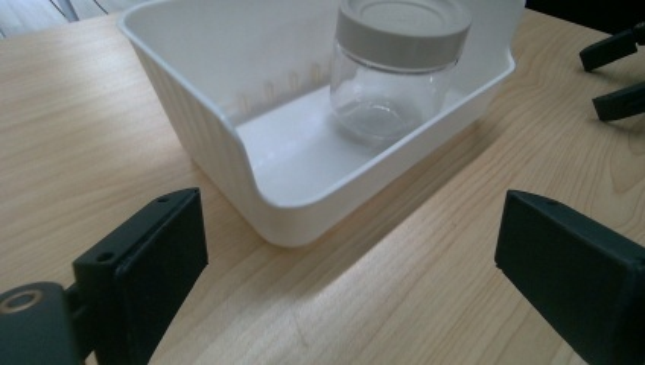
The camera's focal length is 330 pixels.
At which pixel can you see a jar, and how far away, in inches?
(x=396, y=69), 7.2 inches
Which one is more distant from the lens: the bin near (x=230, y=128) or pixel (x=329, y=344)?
pixel (x=329, y=344)
